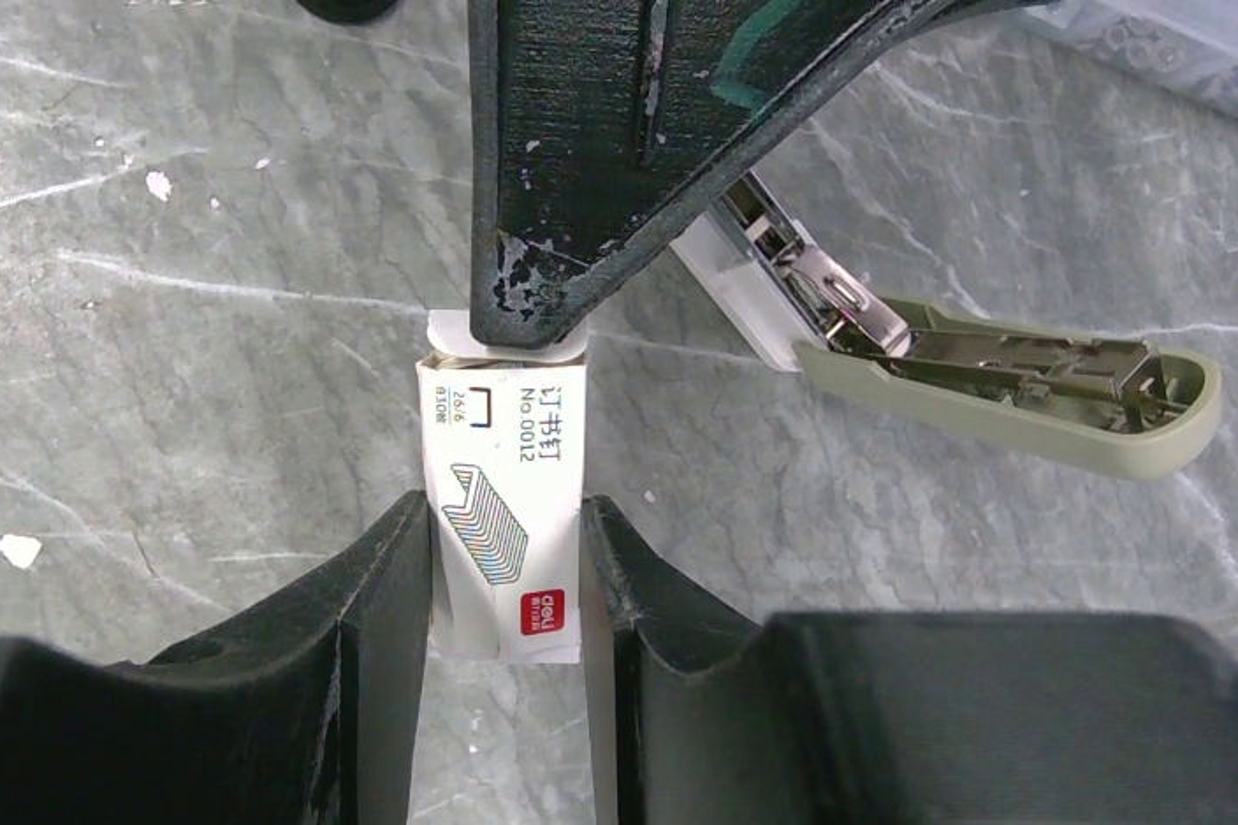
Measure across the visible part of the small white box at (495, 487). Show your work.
Real size ≈ 2.7 cm
Edges: (426, 487), (581, 487)
Size in the image = 581 - 426 = 155 px
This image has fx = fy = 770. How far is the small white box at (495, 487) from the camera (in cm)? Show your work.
Distance from the camera = focal length * real size / size in the image = 770 * 2.7 / 155 = 13.4 cm
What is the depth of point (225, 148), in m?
0.216
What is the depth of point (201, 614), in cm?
21.7
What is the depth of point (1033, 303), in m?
0.281
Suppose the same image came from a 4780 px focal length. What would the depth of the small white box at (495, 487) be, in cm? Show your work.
Distance from the camera = focal length * real size / size in the image = 4780 * 2.7 / 155 = 83.3 cm
